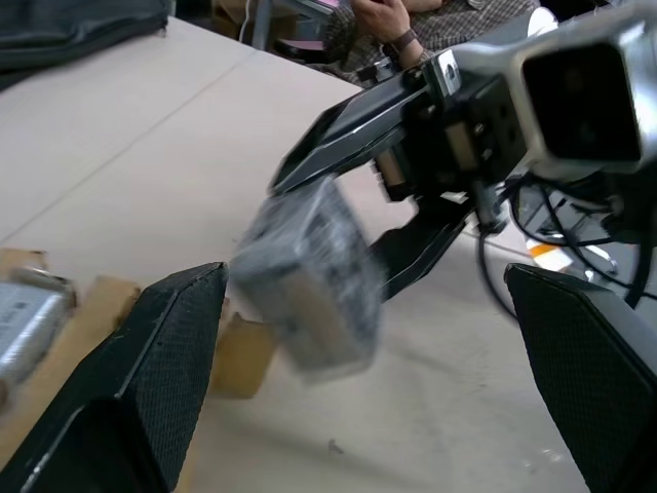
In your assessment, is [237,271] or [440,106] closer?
[237,271]

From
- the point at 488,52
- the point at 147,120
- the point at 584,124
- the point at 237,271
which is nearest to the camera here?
the point at 237,271

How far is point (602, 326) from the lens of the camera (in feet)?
0.219

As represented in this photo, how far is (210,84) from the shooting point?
1.590 ft

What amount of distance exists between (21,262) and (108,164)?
0.508 ft

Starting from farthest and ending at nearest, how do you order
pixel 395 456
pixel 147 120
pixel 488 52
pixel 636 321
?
pixel 147 120, pixel 395 456, pixel 488 52, pixel 636 321

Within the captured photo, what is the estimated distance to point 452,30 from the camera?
2.989ft

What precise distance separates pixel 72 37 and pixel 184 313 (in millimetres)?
451

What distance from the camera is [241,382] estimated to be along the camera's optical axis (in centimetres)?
19.6

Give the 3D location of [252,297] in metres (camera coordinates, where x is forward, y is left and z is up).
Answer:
(0.100, 0.019, -0.012)

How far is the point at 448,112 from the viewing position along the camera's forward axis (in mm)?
146

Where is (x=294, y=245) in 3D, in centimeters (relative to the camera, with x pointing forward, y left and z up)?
(9.4, 0.8, 0.1)

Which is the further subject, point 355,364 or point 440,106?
point 440,106

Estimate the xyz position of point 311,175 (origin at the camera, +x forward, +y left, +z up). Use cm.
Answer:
(11.8, 0.5, 2.1)

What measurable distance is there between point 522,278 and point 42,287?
0.586 feet

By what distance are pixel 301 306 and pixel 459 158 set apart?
93mm

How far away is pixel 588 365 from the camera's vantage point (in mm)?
69

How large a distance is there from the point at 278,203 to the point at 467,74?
0.092 metres

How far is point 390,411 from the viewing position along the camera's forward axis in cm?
22.4

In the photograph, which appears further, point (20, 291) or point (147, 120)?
point (147, 120)

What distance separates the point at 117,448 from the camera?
58 mm

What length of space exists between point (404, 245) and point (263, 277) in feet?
0.248

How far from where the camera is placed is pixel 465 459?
0.706ft
